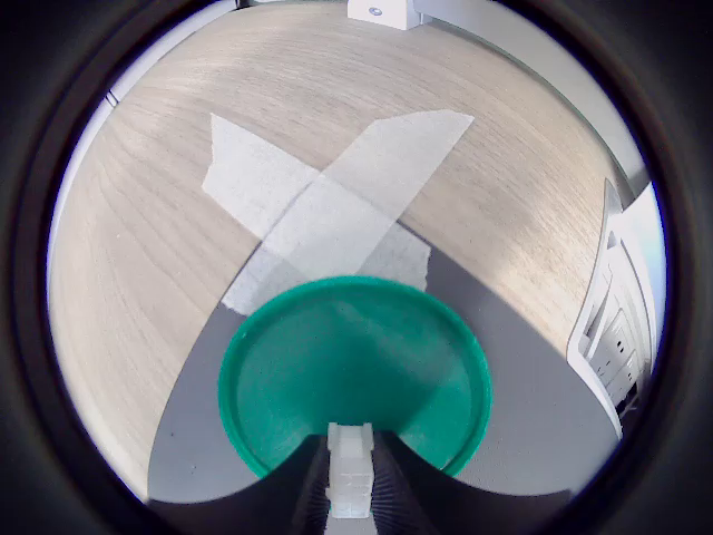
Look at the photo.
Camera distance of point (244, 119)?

10.8 centimeters

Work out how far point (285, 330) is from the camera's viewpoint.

9.2 centimeters

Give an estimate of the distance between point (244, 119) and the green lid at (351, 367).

10.6 centimeters

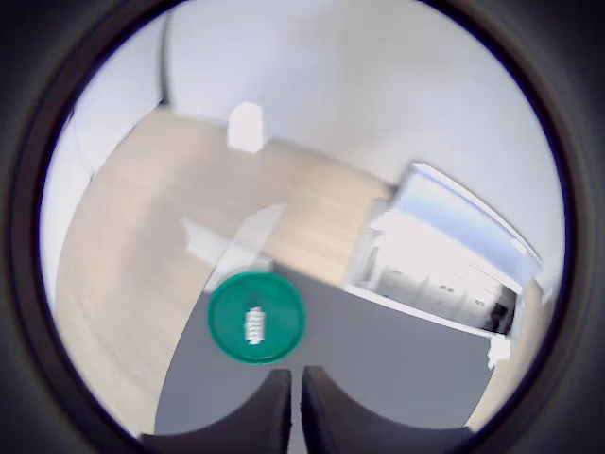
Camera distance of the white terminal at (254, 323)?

22.2 centimeters

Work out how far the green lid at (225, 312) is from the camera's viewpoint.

22.4 centimeters

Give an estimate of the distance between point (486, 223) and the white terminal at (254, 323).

26.4 centimeters

